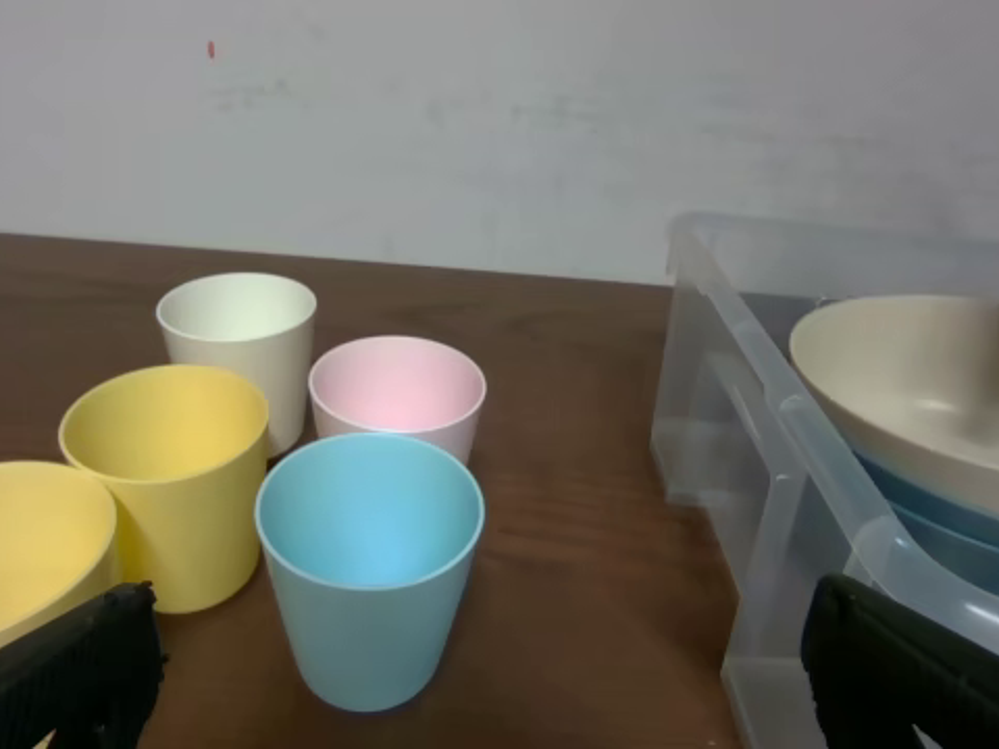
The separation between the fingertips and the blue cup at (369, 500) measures 182 mm.
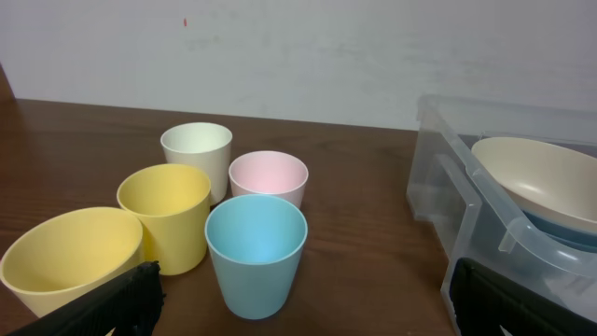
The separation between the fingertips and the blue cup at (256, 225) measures 182 mm.
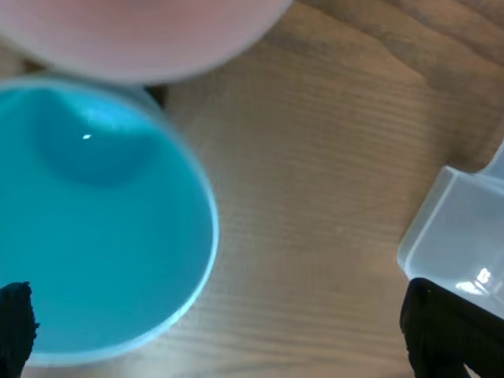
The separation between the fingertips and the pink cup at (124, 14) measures 113 mm.
